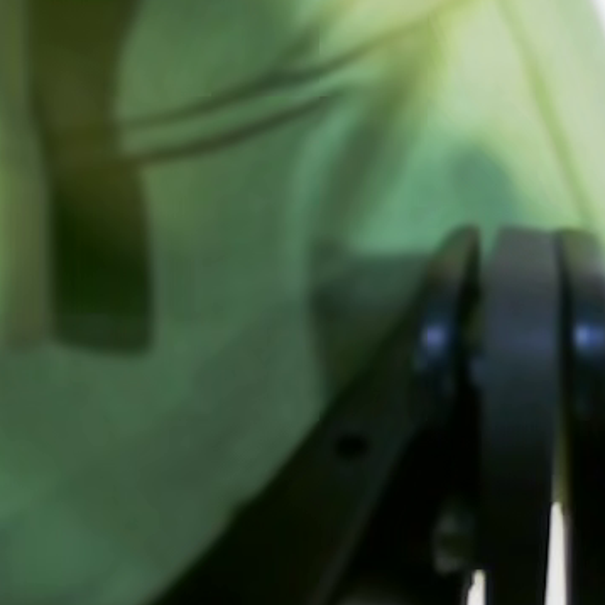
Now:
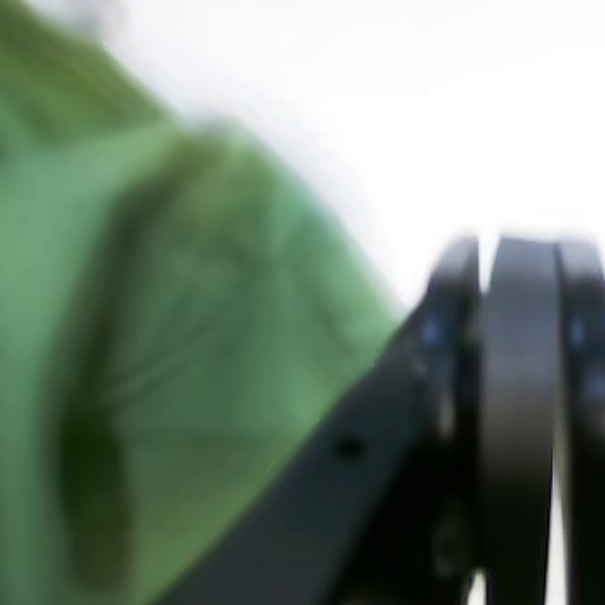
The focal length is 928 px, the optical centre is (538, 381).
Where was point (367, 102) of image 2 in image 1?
out of view
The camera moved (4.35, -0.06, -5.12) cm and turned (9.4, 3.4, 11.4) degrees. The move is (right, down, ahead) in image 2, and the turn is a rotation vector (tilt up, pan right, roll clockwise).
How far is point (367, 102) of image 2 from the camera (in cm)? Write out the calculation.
In image 1: out of view, so can't triangulate
Estimated depth ≈ 19.4 cm
